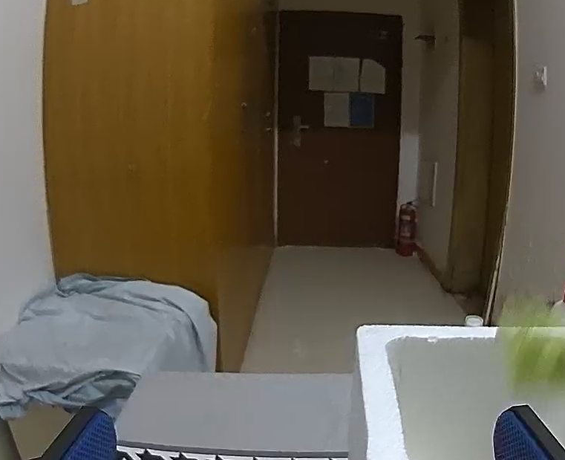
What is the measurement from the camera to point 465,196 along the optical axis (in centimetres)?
271.0

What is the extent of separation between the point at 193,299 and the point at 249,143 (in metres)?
1.037

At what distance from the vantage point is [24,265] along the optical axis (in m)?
1.254

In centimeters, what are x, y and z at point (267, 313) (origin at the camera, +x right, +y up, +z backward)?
(-8.6, -47.5, -256.8)

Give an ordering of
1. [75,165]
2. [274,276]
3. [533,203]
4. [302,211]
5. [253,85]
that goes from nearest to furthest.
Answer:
[75,165], [533,203], [253,85], [274,276], [302,211]

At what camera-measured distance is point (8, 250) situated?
1167mm

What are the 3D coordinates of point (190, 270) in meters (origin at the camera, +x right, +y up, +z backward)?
(-0.290, -0.124, -1.417)

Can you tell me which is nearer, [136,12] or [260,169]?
[136,12]

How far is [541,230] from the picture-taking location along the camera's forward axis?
1651 millimetres

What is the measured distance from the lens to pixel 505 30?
194.5cm

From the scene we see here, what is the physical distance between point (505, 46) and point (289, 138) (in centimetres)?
209.9

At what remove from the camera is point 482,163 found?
8.623ft

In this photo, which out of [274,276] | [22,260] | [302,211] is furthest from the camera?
[302,211]

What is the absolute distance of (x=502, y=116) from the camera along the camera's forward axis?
7.096 feet

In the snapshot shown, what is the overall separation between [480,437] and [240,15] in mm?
1771

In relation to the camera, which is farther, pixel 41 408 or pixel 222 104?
pixel 222 104

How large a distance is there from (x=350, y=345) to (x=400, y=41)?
2.642 meters

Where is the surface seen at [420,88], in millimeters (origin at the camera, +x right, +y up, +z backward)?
(1141, 1211, -3598)

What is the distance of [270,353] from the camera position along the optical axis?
6.899 ft

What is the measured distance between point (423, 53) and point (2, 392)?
3.613 meters

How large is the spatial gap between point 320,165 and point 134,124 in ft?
8.584

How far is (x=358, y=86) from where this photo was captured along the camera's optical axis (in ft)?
11.984
